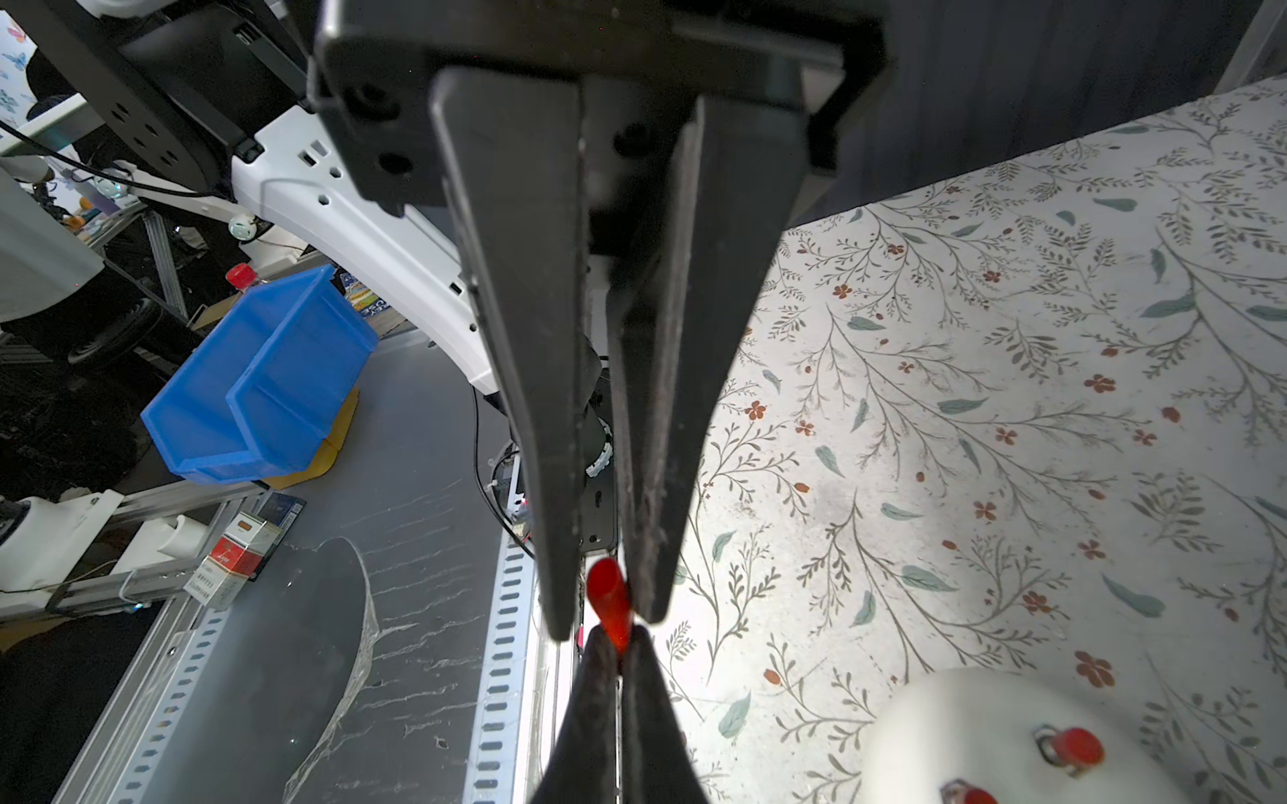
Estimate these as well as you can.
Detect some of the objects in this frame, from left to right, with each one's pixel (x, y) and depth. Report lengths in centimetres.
- white rounded object: [187, 538], 59.3 cm
- red and white box: [241, 547], 50.4 cm
- blue plastic bin: [261, 394], 48.6 cm
- white rounded object: [976, 727], 18.9 cm
- red bottle cap: [1078, 748], 16.4 cm

